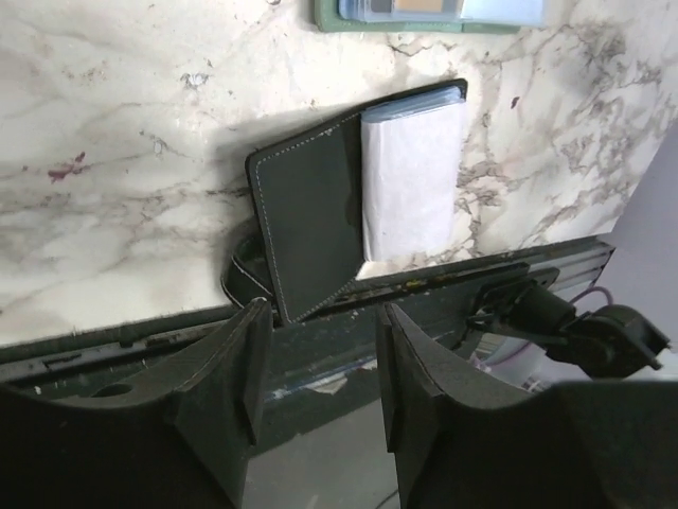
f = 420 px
Going 7 centimetres along the direction the fingers point: short of the green case at 328,20 still? Yes or no? Yes.
How distant is the black card holder at 304,177 from the gripper fingertips? Answer in centimetres. No need to be exact. Spell it out. Eight centimetres.
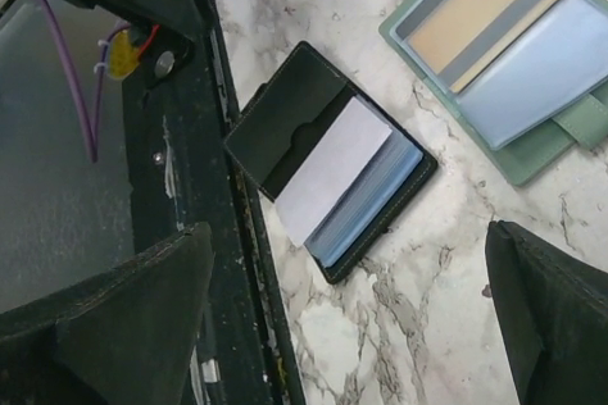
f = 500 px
Going 4 centimetres along the direction the fingers point: short of the green case at 588,121 still? Yes or no? Yes.
How distant is the card holder at 291,113 from the gripper fingertips? Answer in centimetres. No need to be exact. Spell it out. Twenty-four centimetres.
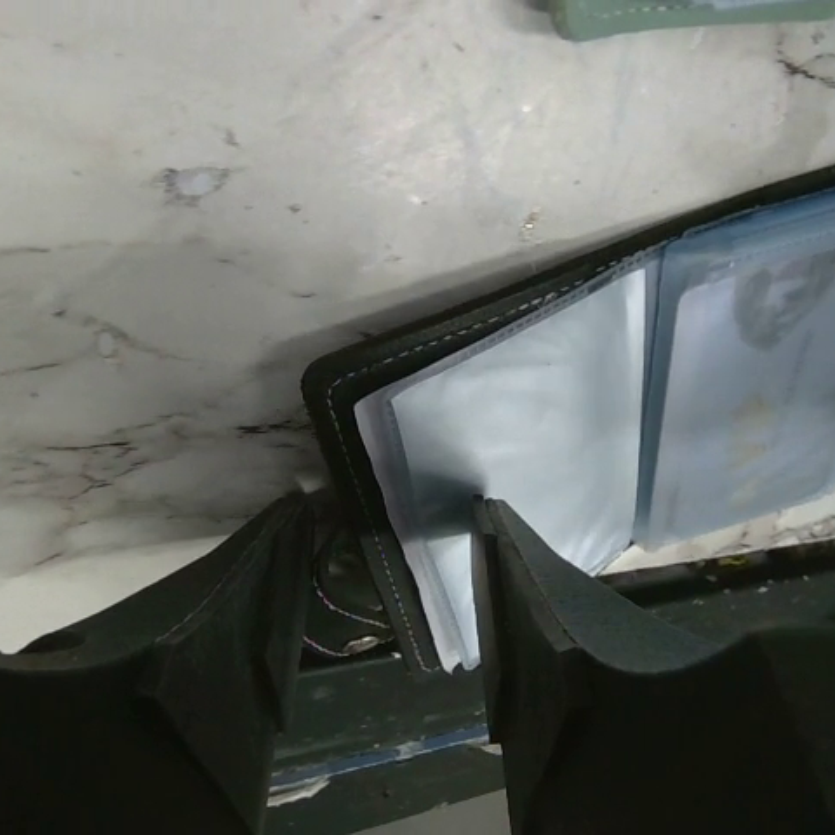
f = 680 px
How distant is the card holder at 378,373 from the gripper fingertips? Answer in centimetres. No need to be exact. Spell it out. Four centimetres.
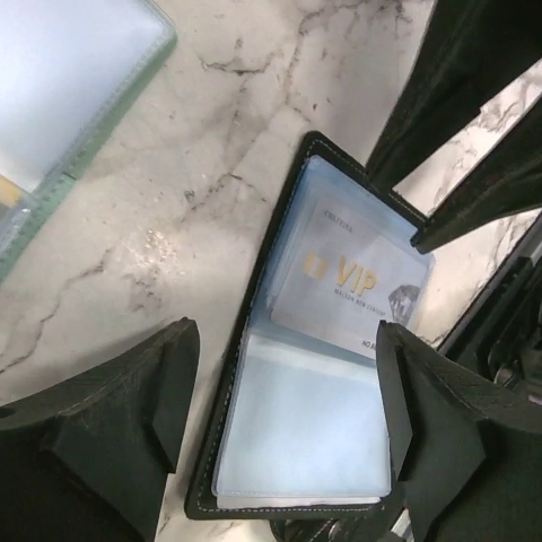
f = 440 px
How distant is the card holder at 329,361 from the gripper fingertips? Answer in centimetres. No need to be exact. Spell it out. Six centimetres.
